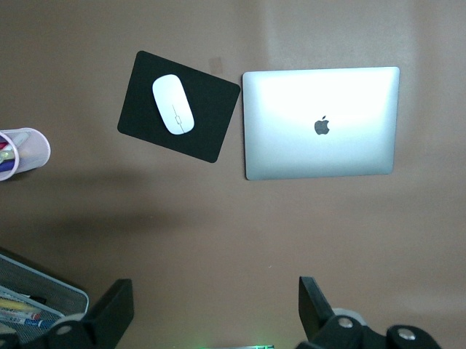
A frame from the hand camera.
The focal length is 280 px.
Q: Figure out the three-component gripper-frame offset to the white mouse at pixel (174, 115). Measure in centimetres. A rough figure will do. Digits only. Count right and down and forward as positive.
A: -10, -15, 38
